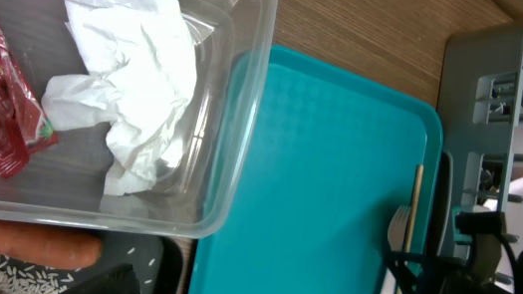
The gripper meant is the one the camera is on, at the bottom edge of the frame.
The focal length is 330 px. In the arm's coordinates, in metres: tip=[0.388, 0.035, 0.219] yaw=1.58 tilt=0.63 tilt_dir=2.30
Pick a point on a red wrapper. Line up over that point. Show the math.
Red wrapper: at (14, 134)
Spot straight below the gripper: (172, 191)
Offset right in the image ≈ -0.105 m
Offset up in the image ≈ 0.047 m
Image right, in the arm's axes = (cos(yaw), sin(yaw)) = (cos(1.58), sin(1.58)) = (-0.009, 1.000)
Image up, in the arm's axes = (-sin(yaw), cos(yaw)) = (-1.000, -0.009)
Move = offset right × image right + offset up × image up = -0.105 × (-0.009, 1.000) + 0.047 × (-1.000, -0.009) = (-0.046, -0.105) m
Goal = tip + move = (0.388, 0.035) + (-0.046, -0.105) = (0.342, -0.070) m
Length of the move = √((-0.046)² + (-0.105)²) = 0.115 m
Lined up to begin with (within 0.02 m)? 0.115 ≥ 0.02, so no
